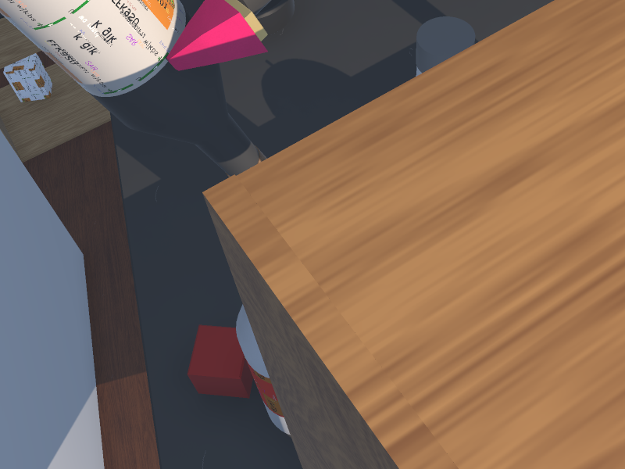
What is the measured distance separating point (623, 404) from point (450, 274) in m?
0.07

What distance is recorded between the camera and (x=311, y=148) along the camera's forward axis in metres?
0.28

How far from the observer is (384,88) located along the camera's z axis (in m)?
0.78

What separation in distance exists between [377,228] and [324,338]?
4.6 centimetres

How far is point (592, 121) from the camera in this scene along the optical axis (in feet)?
0.91

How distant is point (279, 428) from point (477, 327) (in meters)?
0.38

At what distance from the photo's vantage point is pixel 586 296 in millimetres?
239

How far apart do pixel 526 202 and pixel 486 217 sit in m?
0.02

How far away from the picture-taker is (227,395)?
606 millimetres

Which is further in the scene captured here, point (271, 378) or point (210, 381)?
point (210, 381)

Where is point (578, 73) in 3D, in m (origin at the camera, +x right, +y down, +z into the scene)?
(0.104, -0.063, 0.291)

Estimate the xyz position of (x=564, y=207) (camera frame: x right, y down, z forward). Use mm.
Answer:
(87, -9, 258)

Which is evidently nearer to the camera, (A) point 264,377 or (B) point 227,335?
(A) point 264,377

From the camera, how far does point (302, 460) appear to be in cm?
53.1

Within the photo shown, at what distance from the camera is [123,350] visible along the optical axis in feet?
5.45

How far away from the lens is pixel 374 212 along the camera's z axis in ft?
0.87

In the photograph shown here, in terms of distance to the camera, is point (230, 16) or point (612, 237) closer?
point (612, 237)

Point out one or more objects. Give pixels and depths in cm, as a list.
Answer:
- bottle [138, 69]: 40.8 cm
- cube [219, 363]: 57.9 cm
